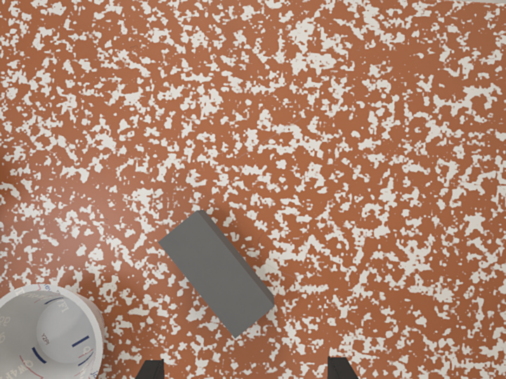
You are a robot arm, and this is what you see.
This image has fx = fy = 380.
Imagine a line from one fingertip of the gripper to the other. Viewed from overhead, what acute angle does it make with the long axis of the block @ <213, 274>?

51°.

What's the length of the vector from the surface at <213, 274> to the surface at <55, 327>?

13.3 cm.

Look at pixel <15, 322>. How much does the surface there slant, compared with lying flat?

68°.

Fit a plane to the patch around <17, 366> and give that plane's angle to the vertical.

22°.

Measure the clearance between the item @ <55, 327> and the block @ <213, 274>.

6.1 cm.

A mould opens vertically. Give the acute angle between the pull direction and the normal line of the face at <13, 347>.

68°.

